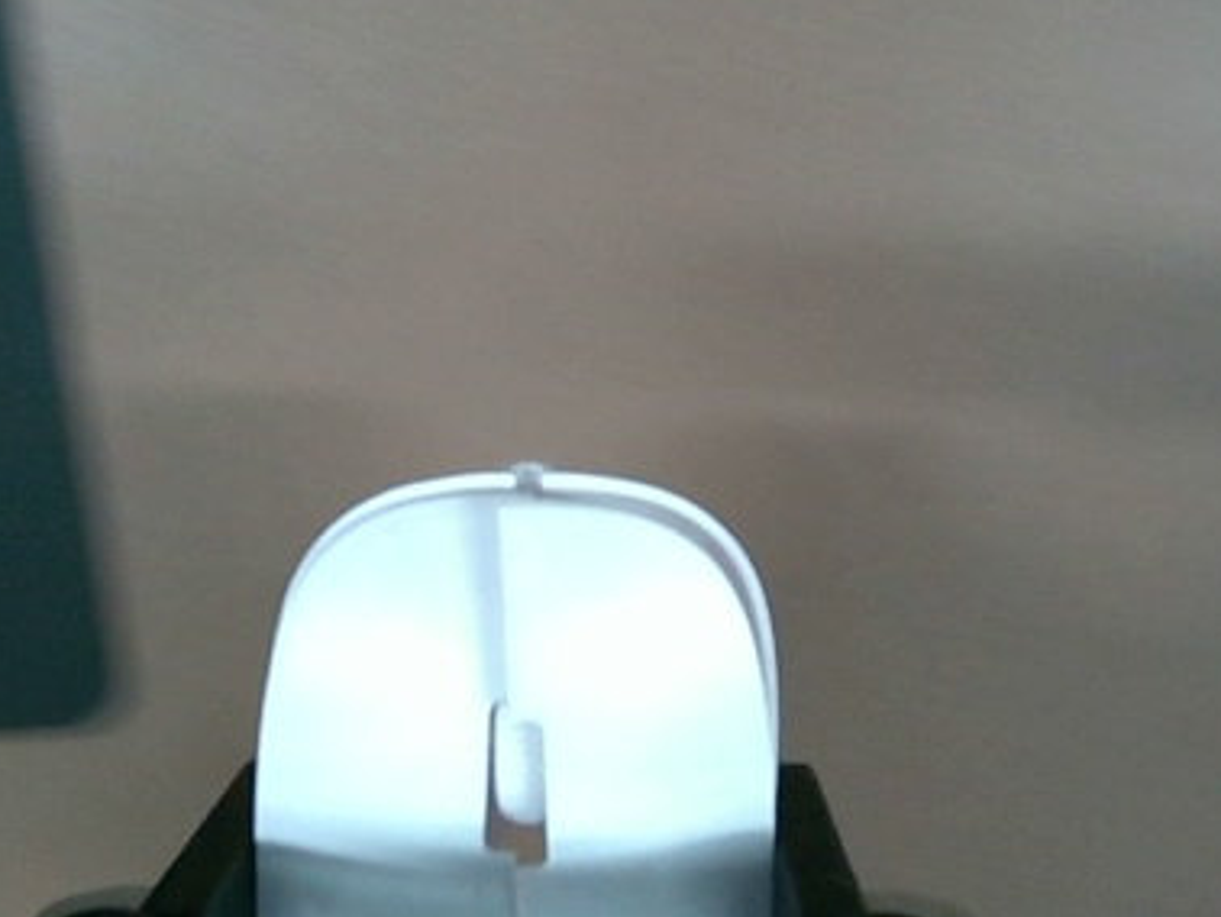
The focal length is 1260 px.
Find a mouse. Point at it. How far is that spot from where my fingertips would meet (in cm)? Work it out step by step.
Where the fingertips would meet: at (525, 868), depth: about 16.4 cm
Mouse: at (518, 734), depth: about 13.6 cm
Ahead = object depth - fingertip depth = 13.6 - 16.4 = -2.8 cm
Right of the fingertips: about 0.1 cm
Down from the fingertips: about -2.5 cm
Total distance = sqrt(ahead^2 + right^2 + down^2) = sqrt((-2.8)^2 + 0.1^2 + (-2.5)^2) = 3.8 cm
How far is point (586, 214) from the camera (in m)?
0.23
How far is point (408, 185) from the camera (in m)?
0.23
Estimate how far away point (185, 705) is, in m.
0.24
